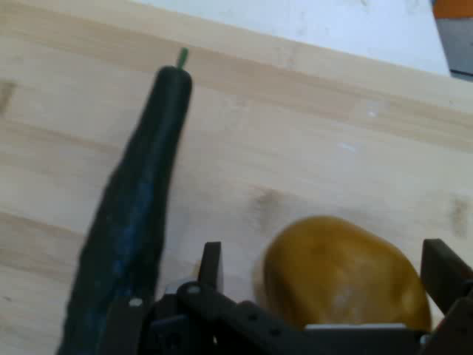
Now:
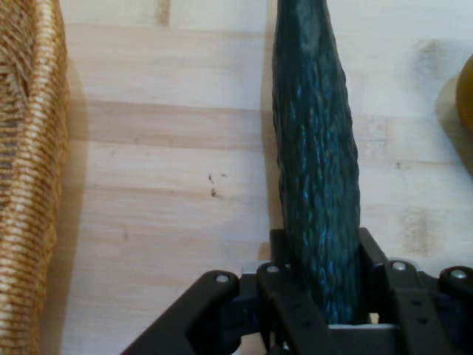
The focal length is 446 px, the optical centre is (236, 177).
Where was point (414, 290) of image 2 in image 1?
on the gripper
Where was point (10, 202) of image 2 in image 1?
out of view
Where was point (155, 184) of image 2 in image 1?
out of view
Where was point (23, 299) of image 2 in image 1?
out of view
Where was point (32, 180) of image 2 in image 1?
out of view
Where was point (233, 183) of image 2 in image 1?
[11, 313]
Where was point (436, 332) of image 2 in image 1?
on the gripper
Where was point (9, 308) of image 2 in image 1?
out of view
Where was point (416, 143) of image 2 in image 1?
hidden
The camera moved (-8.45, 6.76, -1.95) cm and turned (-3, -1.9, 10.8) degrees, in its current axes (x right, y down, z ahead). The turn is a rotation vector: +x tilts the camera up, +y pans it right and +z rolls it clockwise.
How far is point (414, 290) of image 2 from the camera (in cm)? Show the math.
In image 1: it moves with the camera, so can't triangulate
Depth ≈ 11.5 cm
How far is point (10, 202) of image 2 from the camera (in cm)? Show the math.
In image 1: out of view, so can't triangulate
Depth ≈ 15.8 cm
